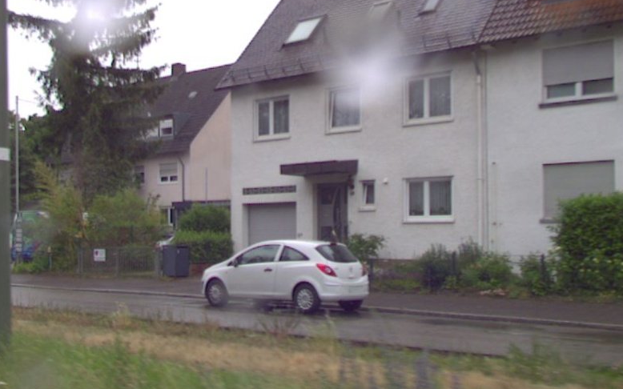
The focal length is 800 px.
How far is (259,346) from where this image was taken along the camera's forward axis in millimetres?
10498

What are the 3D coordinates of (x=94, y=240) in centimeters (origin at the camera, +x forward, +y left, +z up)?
(2912, 807, -166)

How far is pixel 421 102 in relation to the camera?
936 inches

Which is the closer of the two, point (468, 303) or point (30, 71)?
point (468, 303)

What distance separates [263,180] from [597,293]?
40.0 feet

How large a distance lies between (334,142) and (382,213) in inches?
110

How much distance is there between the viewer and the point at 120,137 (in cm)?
3043

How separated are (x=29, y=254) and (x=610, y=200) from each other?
23.7m

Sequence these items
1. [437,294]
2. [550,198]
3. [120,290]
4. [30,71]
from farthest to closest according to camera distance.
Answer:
[30,71], [120,290], [550,198], [437,294]

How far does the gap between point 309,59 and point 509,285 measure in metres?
10.3

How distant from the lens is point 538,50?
21.4m

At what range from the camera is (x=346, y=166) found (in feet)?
79.0

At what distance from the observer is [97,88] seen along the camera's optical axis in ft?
103

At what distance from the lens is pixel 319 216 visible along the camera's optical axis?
84.1ft

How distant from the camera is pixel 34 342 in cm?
815

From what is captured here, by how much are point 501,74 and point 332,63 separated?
5387mm

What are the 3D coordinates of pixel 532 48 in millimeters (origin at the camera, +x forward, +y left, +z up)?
(21470, -5691, 3669)

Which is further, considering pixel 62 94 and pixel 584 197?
pixel 62 94

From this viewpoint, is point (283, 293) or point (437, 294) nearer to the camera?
point (283, 293)

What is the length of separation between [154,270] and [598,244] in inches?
691

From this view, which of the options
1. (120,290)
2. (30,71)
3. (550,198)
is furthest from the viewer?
(30,71)

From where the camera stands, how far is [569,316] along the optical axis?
610 inches

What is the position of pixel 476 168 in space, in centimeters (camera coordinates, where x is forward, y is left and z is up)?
(2229, -444, 68)
